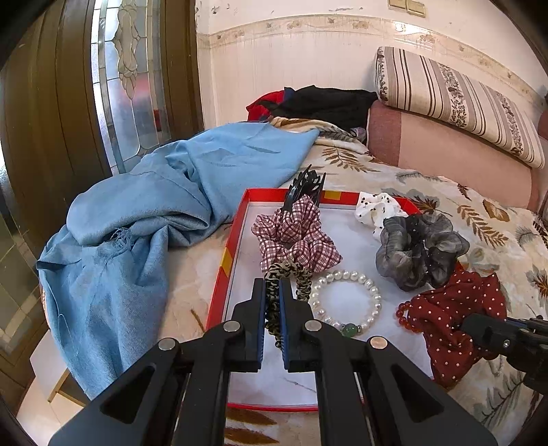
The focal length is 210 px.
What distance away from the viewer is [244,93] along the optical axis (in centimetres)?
92.0

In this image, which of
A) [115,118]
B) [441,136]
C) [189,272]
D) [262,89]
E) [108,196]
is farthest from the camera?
[262,89]

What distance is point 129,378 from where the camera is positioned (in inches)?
1.75

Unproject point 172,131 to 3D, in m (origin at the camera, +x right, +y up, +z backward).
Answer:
(-0.501, 0.488, -0.884)

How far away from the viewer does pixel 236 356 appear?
0.07m

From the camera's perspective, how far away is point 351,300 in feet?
0.58

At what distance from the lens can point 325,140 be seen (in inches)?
21.64

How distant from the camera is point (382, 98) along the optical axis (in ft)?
1.59

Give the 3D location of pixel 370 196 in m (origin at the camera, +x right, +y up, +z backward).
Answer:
(0.132, 0.045, -0.259)

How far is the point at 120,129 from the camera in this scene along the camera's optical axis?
0.63 m

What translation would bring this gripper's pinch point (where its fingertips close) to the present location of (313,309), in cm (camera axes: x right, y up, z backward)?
(3.5, -3.3, -3.8)

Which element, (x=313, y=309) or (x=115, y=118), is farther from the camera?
(x=115, y=118)

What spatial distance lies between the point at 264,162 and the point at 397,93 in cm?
45.2

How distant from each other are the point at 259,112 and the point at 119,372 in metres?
0.94

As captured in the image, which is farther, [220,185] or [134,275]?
[220,185]

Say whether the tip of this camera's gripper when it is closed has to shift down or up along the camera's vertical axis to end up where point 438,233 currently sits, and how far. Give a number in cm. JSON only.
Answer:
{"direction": "up", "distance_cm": 3.1}

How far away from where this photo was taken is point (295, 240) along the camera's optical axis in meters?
0.20

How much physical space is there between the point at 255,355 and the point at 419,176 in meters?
0.59

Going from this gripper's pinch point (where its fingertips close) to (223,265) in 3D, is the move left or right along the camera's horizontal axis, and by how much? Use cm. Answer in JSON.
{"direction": "left", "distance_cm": 4.4}

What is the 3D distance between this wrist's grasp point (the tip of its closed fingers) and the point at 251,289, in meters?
0.07

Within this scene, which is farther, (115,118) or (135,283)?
(115,118)

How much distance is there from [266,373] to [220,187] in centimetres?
26.5

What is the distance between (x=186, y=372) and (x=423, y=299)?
0.16 metres

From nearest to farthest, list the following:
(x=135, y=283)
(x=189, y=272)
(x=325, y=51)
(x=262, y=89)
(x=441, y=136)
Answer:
(x=135, y=283)
(x=189, y=272)
(x=441, y=136)
(x=325, y=51)
(x=262, y=89)

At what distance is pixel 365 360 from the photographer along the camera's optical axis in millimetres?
62

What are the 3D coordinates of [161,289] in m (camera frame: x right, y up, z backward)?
(-0.107, -0.057, -0.178)

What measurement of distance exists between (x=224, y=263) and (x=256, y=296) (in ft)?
0.31
